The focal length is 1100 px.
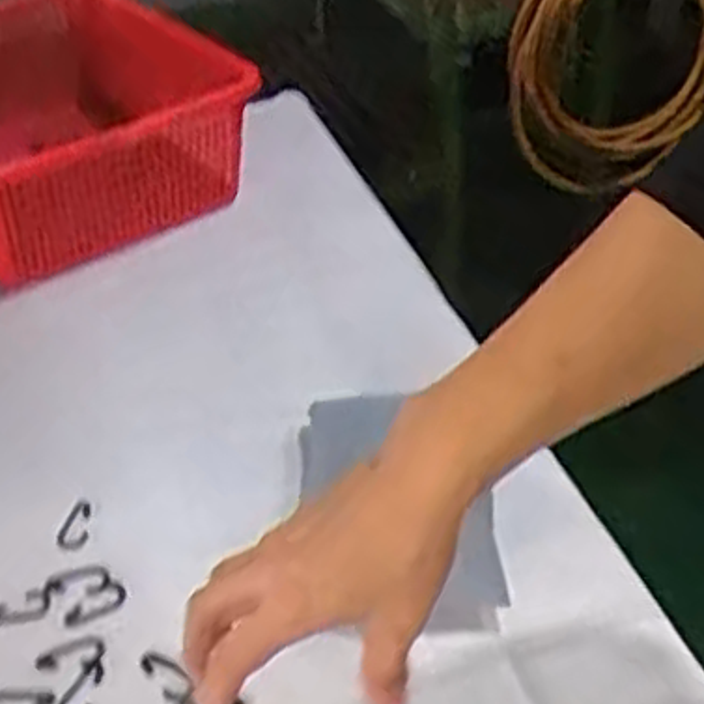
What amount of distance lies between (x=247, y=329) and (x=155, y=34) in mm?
412

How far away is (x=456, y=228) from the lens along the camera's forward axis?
1.67m

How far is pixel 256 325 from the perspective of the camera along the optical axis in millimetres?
818

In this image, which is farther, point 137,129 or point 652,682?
point 137,129

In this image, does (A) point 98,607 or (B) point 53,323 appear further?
(B) point 53,323

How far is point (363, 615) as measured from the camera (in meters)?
0.43

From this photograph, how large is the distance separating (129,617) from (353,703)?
5.24 inches

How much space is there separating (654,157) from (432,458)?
4.206 feet

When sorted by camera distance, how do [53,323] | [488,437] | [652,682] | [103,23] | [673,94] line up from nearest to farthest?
[488,437]
[652,682]
[53,323]
[103,23]
[673,94]

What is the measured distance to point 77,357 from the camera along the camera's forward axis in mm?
771

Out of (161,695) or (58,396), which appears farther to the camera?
(58,396)

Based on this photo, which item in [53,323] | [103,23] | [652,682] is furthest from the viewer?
[103,23]

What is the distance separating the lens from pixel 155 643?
0.58 meters

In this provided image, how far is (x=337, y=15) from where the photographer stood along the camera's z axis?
1.83 m

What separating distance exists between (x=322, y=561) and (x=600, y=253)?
0.16 m

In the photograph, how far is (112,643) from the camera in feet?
1.89

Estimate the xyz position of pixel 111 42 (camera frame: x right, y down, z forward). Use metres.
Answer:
(-0.229, -0.294, 1.043)

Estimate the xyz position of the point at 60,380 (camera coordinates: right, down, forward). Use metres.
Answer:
(-0.200, 0.019, 0.749)

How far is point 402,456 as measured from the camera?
1.434ft

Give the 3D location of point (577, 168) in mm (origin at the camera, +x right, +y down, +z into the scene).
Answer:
(319, -259, 1579)

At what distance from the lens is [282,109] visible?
1.14 metres

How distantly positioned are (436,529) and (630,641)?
18.8 cm

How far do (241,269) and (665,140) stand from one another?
0.95 meters
